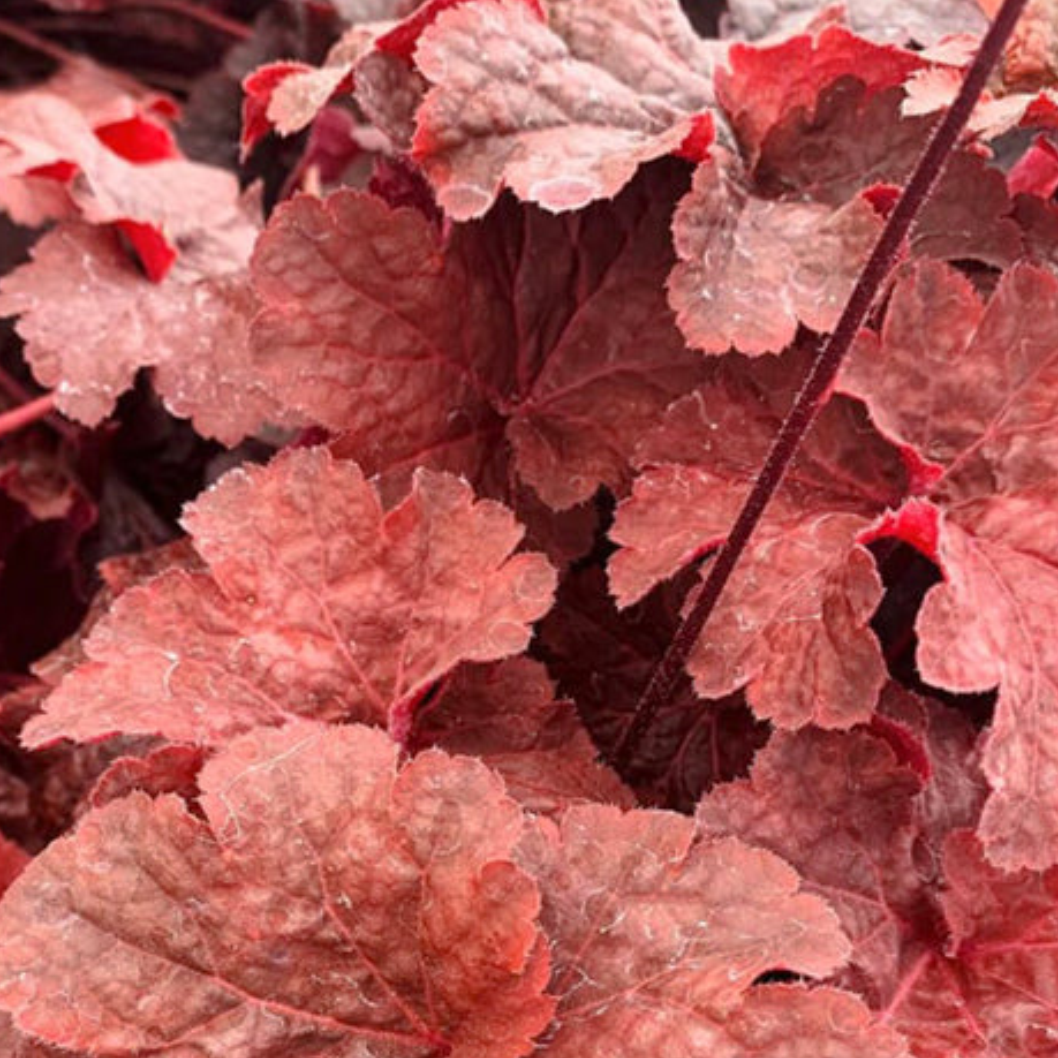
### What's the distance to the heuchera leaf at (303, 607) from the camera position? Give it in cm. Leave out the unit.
32.7

